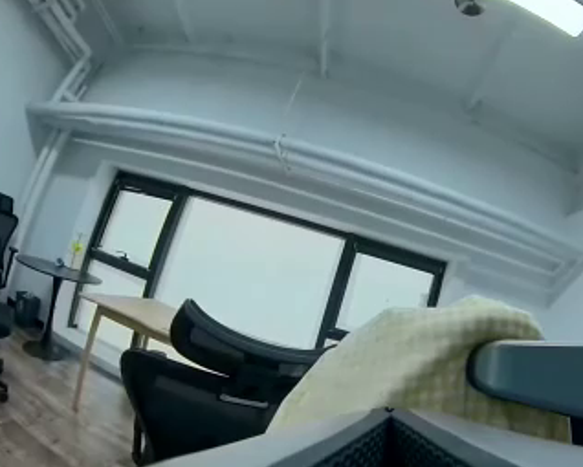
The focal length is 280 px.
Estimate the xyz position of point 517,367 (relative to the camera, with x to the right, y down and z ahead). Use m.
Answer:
(0.090, 0.055, 0.079)

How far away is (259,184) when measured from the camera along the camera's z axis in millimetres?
2632

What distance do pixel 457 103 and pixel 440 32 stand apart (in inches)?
31.30

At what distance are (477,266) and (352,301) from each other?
1.23 meters

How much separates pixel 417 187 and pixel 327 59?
1.63 m

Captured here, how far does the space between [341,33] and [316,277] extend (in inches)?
92.07

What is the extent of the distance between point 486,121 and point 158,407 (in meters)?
3.28

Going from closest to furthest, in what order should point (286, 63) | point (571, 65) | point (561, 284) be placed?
point (571, 65) < point (561, 284) < point (286, 63)

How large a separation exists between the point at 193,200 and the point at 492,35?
3.19m

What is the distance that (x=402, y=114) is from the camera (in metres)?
2.48

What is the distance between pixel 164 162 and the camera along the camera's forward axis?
2.92 m

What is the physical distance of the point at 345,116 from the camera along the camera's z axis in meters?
2.54

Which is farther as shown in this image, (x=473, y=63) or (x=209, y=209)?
(x=209, y=209)

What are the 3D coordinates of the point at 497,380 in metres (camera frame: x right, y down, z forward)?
(0.084, 0.062, 0.084)

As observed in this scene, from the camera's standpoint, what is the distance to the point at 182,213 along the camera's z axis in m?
3.04

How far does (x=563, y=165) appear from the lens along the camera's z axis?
6.827ft

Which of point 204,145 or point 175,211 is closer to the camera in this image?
point 204,145

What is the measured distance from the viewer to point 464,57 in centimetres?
201.3

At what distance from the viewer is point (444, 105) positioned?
2455 mm

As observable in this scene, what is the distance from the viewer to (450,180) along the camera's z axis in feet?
7.31

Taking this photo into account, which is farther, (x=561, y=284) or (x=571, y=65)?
(x=561, y=284)

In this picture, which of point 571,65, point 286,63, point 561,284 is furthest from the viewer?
point 286,63

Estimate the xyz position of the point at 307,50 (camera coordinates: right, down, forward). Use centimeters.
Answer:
(5.9, -191.0, 275.6)
